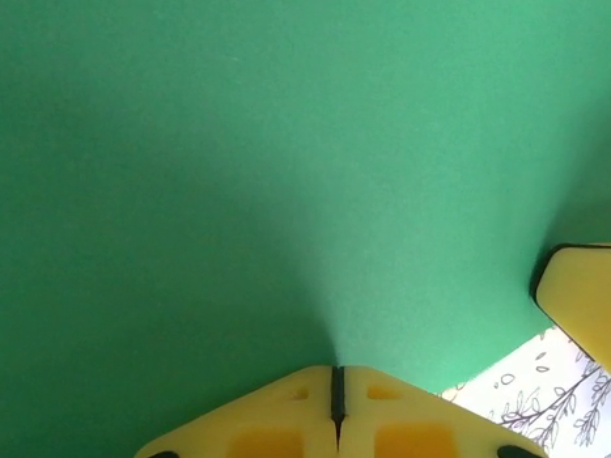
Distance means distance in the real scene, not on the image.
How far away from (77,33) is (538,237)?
103mm

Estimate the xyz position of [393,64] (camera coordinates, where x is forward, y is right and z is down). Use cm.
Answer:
(8.6, 1.5, -2.8)

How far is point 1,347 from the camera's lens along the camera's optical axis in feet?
0.224

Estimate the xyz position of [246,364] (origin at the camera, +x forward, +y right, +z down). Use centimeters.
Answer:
(8.7, -1.0, 2.3)

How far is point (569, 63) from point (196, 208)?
0.290ft

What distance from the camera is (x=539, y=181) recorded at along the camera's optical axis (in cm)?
11.3

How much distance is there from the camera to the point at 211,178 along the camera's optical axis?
0.247ft

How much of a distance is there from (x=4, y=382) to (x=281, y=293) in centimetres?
4.1

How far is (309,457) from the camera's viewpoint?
0.063 metres

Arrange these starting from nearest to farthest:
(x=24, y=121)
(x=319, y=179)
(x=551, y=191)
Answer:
(x=24, y=121)
(x=319, y=179)
(x=551, y=191)

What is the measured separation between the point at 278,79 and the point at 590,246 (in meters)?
0.085

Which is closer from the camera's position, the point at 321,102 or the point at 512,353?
the point at 321,102

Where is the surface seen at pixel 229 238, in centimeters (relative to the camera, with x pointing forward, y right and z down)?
(7.9, -1.2, 0.1)

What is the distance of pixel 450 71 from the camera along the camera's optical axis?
0.092 meters

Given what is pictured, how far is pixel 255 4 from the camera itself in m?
0.072

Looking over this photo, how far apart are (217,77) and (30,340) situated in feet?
0.143

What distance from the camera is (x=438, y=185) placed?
0.098 m

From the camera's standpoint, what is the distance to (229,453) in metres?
0.070

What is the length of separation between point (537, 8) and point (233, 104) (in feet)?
0.226

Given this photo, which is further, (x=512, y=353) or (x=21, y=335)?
(x=512, y=353)

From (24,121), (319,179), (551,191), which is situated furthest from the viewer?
(551,191)

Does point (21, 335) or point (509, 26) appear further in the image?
point (509, 26)

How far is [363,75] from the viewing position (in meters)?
0.084
